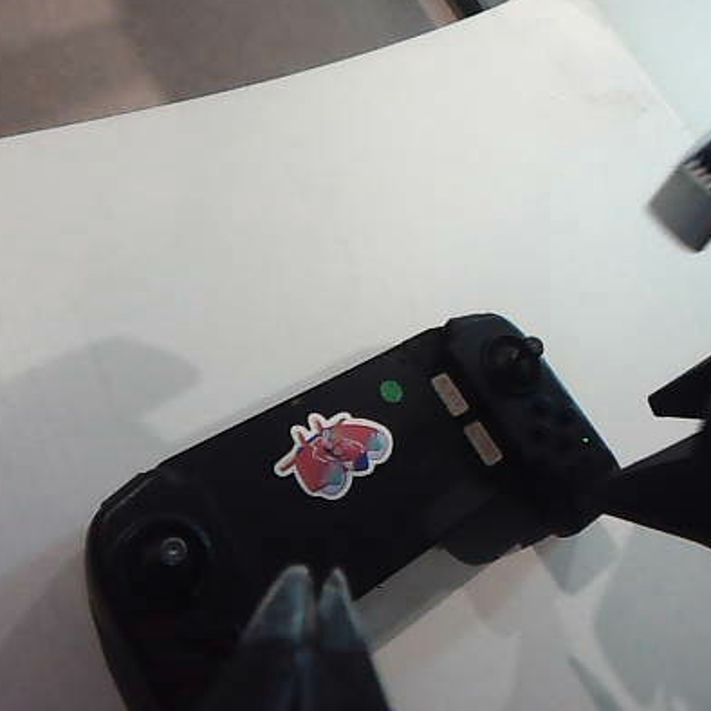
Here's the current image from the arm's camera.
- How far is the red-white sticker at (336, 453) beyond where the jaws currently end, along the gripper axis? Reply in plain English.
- The remaining forward travel before the fingers are even with the red-white sticker at (336, 453) is 19.2 cm.
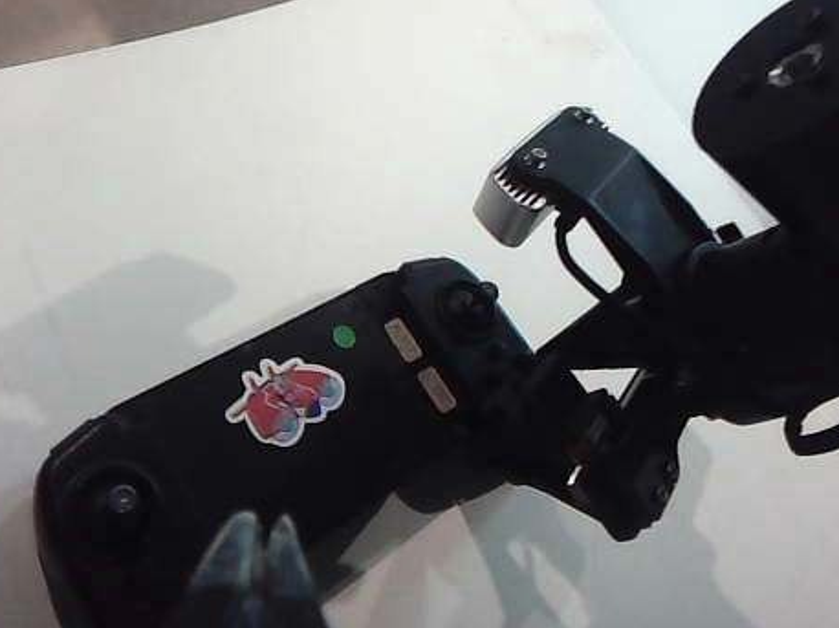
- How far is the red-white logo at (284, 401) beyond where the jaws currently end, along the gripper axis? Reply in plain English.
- The remaining forward travel before the fingers are even with the red-white logo at (284, 401) is 19.1 cm.
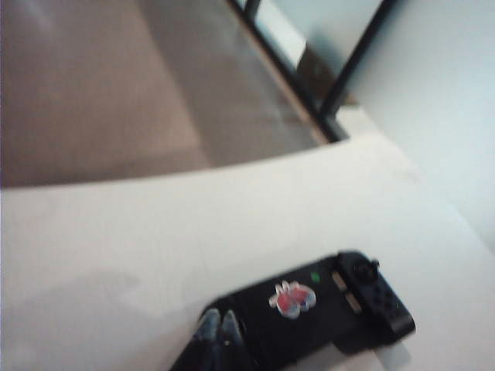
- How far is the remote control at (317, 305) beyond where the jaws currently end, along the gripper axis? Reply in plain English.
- The remaining forward travel before the fingers are even with the remote control at (317, 305) is 19.1 cm.
